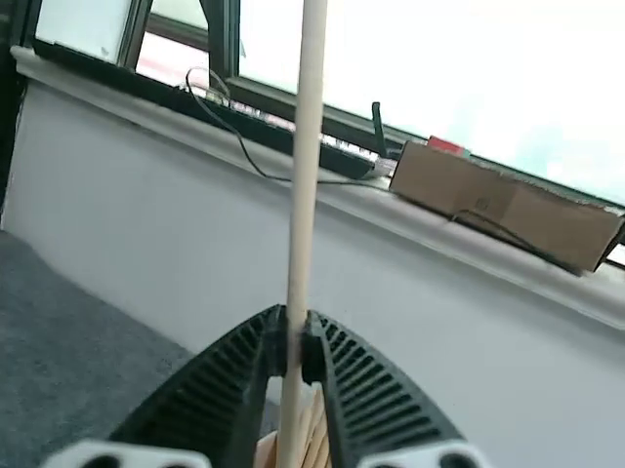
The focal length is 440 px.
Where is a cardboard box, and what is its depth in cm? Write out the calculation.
Position in the image: (571, 233)
Endpoints: (496, 236), (517, 177)
Size in the image = √((517 - 496)² + (236 - 177)²) = 63 px
True size ≈ 4.9 cm
Depth = focal length · true size / size in the image = 440 · 4.9 / 63 = 34.2 cm
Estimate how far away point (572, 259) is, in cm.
33.5
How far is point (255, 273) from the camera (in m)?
0.485
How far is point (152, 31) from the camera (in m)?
1.097
